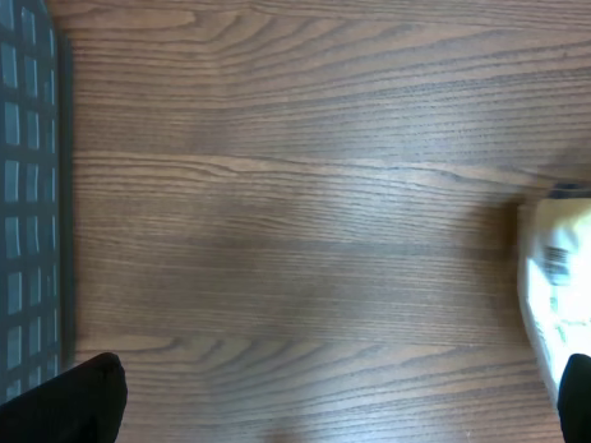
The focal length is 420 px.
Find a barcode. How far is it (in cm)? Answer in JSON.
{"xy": [555, 255], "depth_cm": 27.7}
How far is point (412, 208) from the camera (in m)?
0.365
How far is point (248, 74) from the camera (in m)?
0.356
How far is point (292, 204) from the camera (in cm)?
36.2
